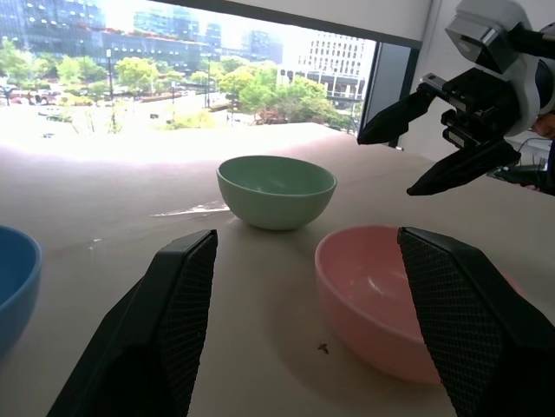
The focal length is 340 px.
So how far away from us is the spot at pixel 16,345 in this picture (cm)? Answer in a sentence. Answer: The depth is 19.7 cm.
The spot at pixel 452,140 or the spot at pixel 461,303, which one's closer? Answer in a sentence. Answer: The spot at pixel 461,303 is nearer.
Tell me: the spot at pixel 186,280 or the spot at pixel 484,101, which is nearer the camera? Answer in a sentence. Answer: The closer one is the spot at pixel 186,280.
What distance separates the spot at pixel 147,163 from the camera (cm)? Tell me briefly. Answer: Around 51.9 cm.
